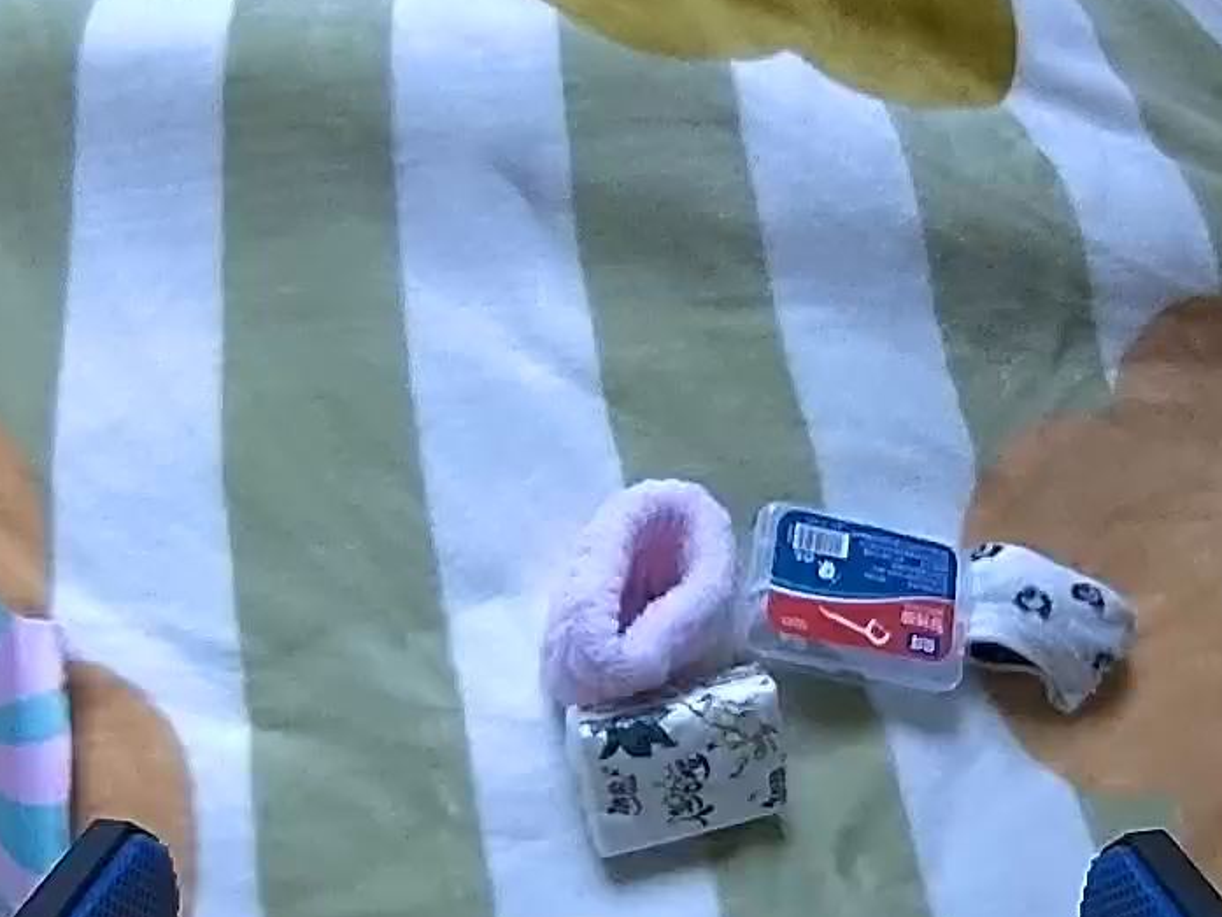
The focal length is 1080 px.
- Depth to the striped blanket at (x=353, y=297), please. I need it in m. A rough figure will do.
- 0.39 m.
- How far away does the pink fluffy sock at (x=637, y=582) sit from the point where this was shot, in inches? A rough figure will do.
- 13 in.
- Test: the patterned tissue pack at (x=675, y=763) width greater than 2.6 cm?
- Yep.
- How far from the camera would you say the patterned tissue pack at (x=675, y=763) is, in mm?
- 314 mm.
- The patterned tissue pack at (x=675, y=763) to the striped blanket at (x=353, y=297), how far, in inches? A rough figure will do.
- 8 in.
